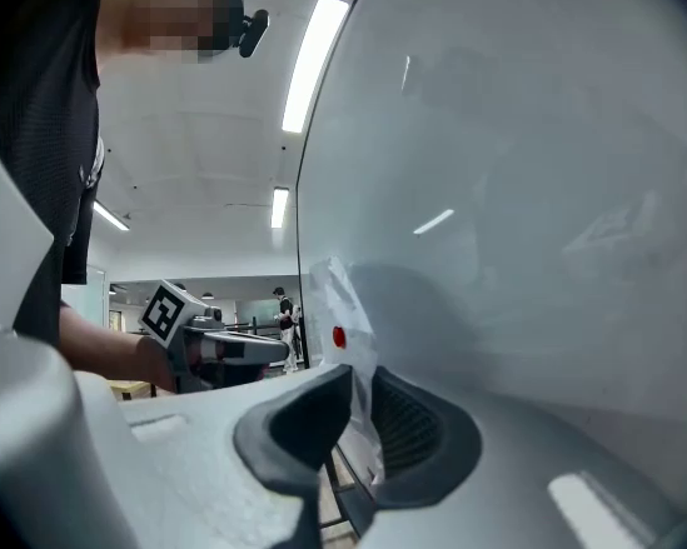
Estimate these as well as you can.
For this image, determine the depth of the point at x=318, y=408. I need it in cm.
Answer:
7.4
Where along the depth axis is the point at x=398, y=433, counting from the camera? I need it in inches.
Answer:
2.8
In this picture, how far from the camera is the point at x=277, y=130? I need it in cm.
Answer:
244.8
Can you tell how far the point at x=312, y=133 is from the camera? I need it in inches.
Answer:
18.5
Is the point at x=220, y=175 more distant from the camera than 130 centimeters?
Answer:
yes
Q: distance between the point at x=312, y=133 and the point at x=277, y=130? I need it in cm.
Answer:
284.0
